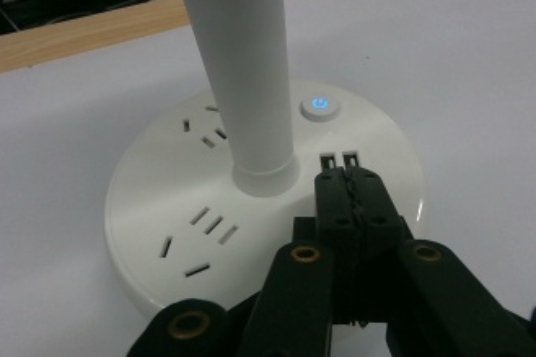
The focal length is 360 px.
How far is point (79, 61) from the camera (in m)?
0.230
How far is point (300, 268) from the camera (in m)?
0.067
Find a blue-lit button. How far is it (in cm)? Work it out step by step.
Pixel: (320, 108)
Edges: (300, 108), (339, 108)
Size in the image = 339 − 300 = 39 px
True size ≈ 1.6 cm
Distance = focal length × true size ÷ size in the image = 360 × 1.6 ÷ 39 = 14.8 cm
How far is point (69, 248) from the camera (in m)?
0.146
